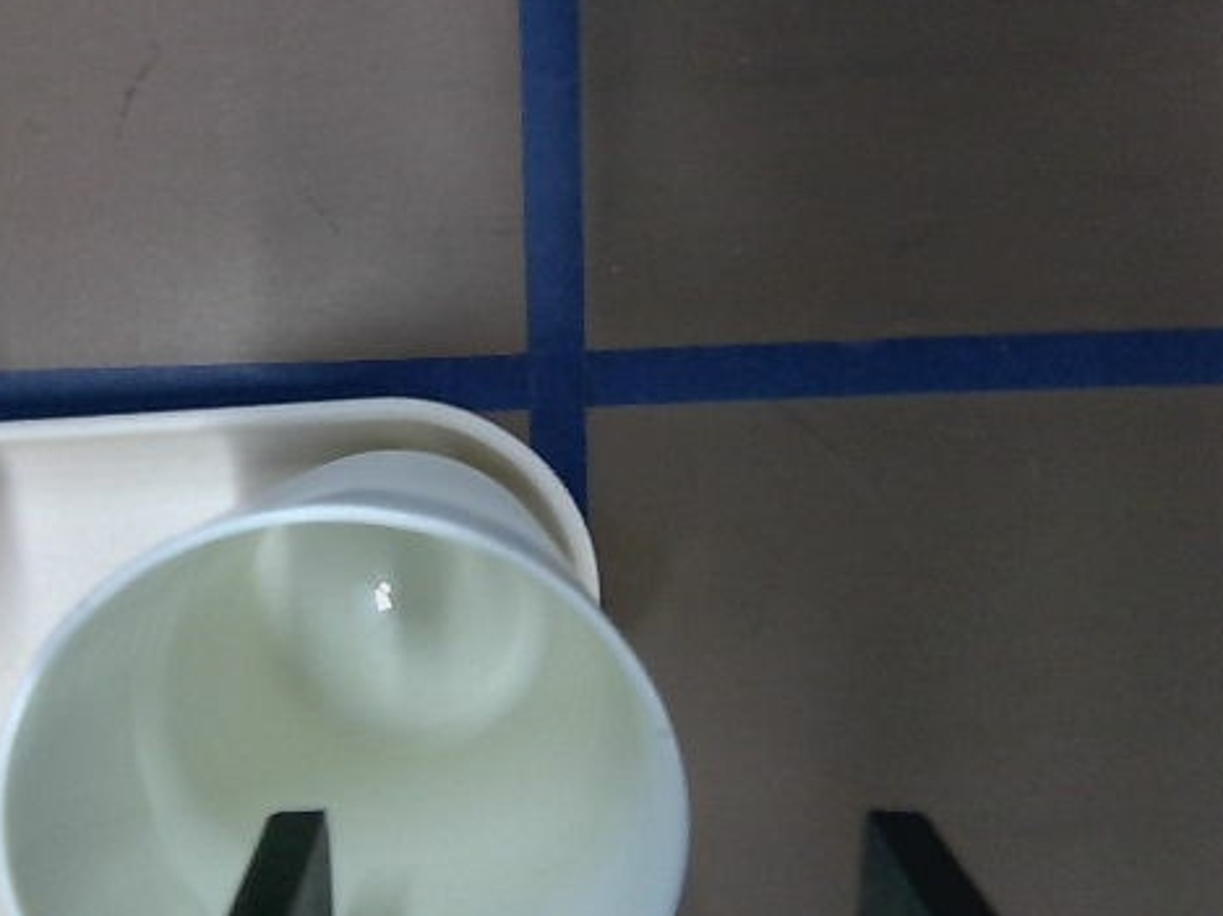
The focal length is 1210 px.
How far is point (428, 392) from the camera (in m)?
0.210
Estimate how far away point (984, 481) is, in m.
0.213
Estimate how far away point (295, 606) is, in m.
0.216
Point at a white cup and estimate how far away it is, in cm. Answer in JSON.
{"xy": [374, 648], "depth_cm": 21.7}
